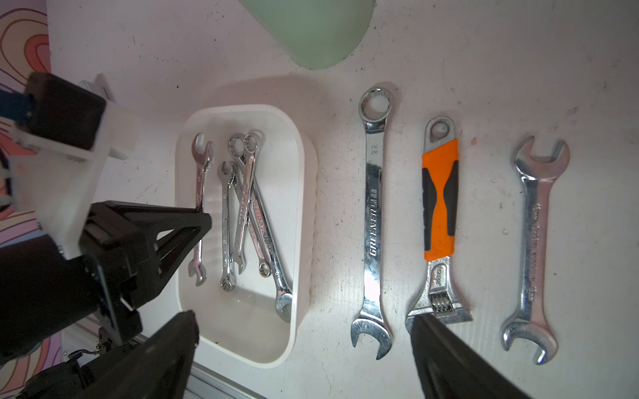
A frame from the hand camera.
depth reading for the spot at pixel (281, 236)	28.4 cm
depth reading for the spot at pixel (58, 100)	12.4 cm
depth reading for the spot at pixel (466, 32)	19.7 cm
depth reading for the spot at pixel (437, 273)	21.1 cm
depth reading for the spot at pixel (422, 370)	8.8 cm
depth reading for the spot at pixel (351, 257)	25.1 cm
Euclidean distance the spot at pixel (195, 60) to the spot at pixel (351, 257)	33.7 cm
